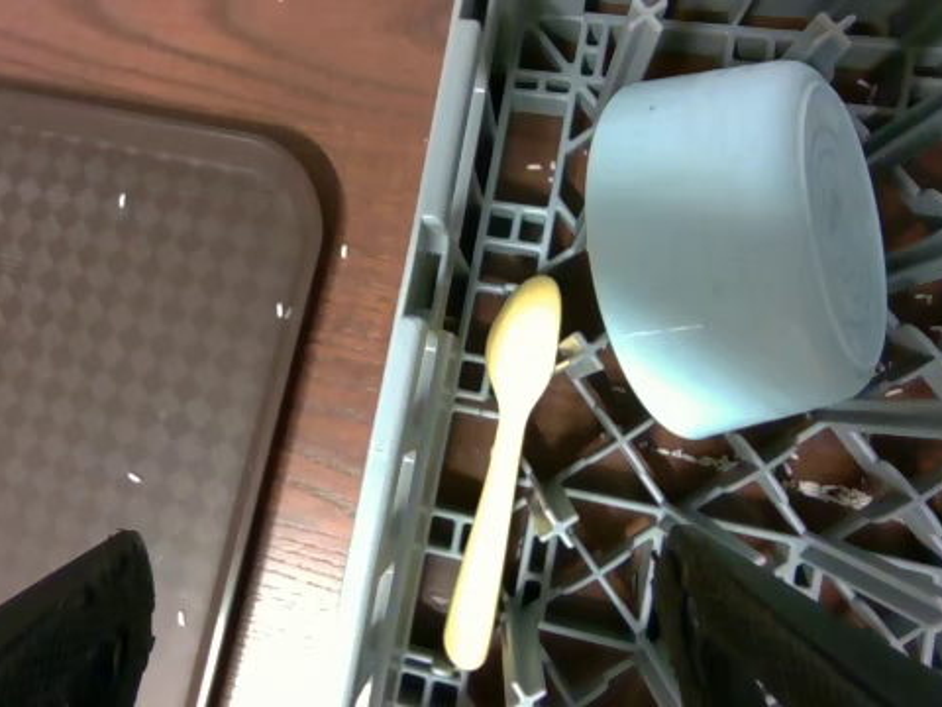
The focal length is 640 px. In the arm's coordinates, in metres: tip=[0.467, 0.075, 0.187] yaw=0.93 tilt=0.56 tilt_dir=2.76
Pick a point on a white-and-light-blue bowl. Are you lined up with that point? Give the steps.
White-and-light-blue bowl: at (732, 234)
Where the gripper would land: (464, 479)
Error right in the image ≈ 0.075 m
Error up in the image ≈ 0.071 m
Image right, in the arm's axes = (cos(yaw), sin(yaw)) = (cos(0.93), sin(0.93)) = (0.598, 0.802)
Image up, in the arm's axes = (-sin(yaw), cos(yaw)) = (-0.802, 0.598)
Move = error right · image right + error up · image up = 0.075 · (0.598, 0.802) + 0.071 · (-0.802, 0.598) = (-0.012, 0.103) m
Goal = tip + move = (0.467, 0.075) + (-0.012, 0.103) = (0.455, 0.178) m
Length of the move = √((-0.012)² + 0.103²) = 0.104 m
Lined up (within 0.02 m)? 0.104 ≥ 0.02, so no
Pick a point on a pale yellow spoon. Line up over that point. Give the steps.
Pale yellow spoon: at (495, 472)
Where the gripper would land: (464, 479)
Error right in the image ≈ 0.014 m
Error up in the image ≈ 0.005 m
Image right, in the arm's axes = (cos(yaw), sin(yaw)) = (cos(0.93), sin(0.93)) = (0.598, 0.802)
Image up, in the arm's axes = (-sin(yaw), cos(yaw)) = (-0.802, 0.598)
Move = error right · image right + error up · image up = 0.014 · (0.598, 0.802) + 0.005 · (-0.802, 0.598) = (0.004, 0.014) m
Goal = tip + move = (0.467, 0.075) + (0.004, 0.014) = (0.471, 0.089) m
Length of the move = √(0.004² + 0.014²) = 0.015 m
Lined up before moving (within 0.02 m)? 0.015 < 0.02, so yes
